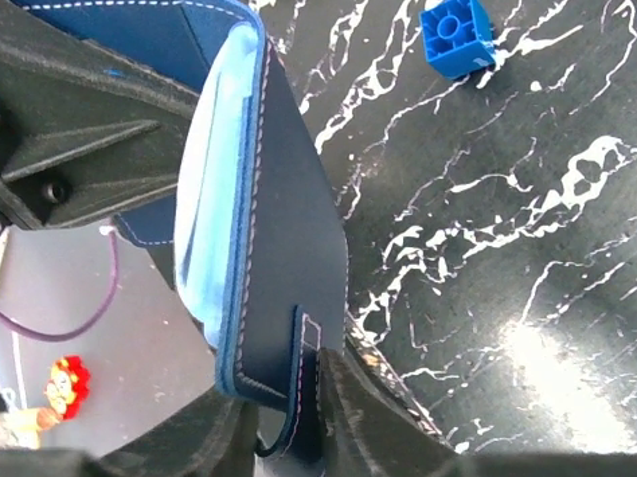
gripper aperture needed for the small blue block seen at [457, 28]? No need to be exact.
Best guess: 4 cm.
